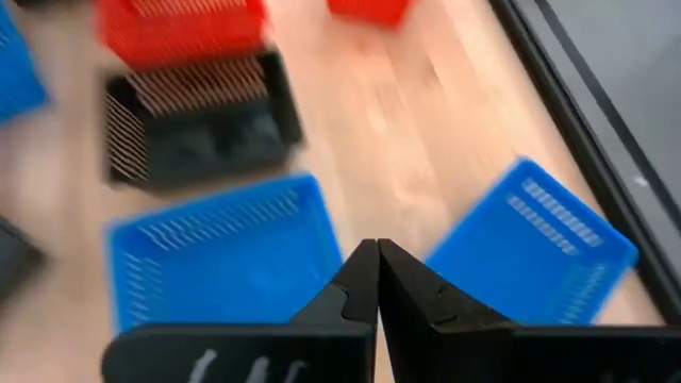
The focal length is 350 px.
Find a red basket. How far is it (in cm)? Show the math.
Location: (223, 26)
Opposite edges: (100, 35), (261, 35)
Apparent size = 261 - 100 = 161 px
Real size: about 13.8 cm
Depth = focal length * real size / apparent size = 350 * 13.8 / 161 = 30.0 cm
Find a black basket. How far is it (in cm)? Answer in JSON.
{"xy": [202, 117], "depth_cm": 33.6}
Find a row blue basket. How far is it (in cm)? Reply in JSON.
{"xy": [22, 90], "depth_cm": 30.1}
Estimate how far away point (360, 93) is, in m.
0.37
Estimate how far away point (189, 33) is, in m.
0.31
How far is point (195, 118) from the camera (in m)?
0.33
